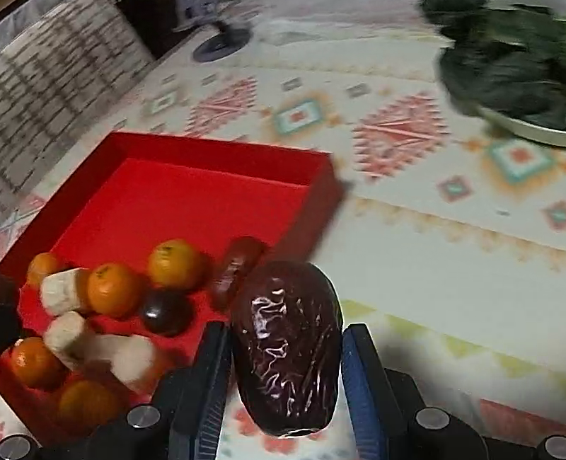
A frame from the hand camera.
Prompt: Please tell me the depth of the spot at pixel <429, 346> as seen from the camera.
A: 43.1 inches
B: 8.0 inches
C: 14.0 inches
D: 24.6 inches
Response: B

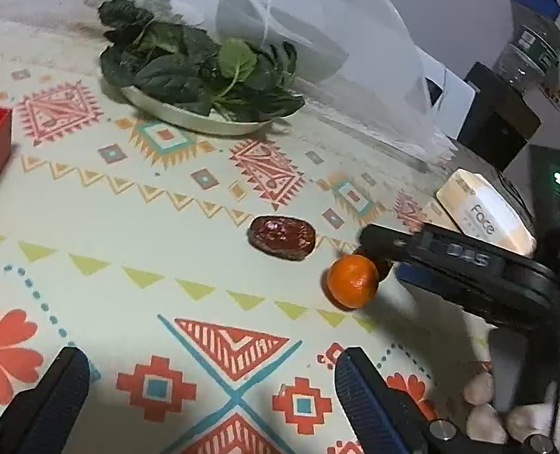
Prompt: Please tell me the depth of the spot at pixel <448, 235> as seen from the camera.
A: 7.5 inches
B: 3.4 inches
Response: A

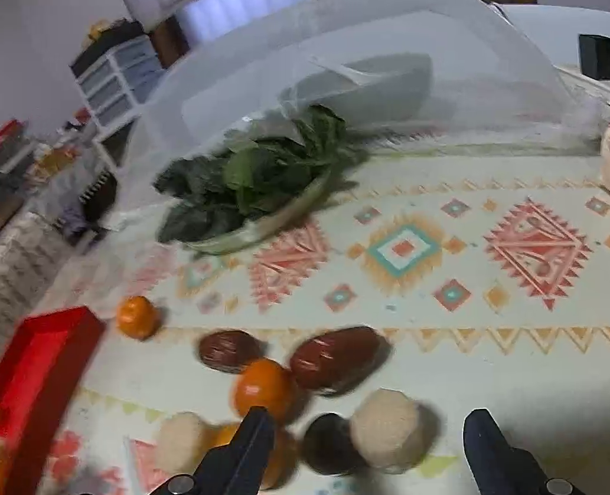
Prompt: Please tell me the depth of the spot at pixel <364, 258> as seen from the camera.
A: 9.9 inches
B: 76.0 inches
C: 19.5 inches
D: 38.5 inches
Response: A

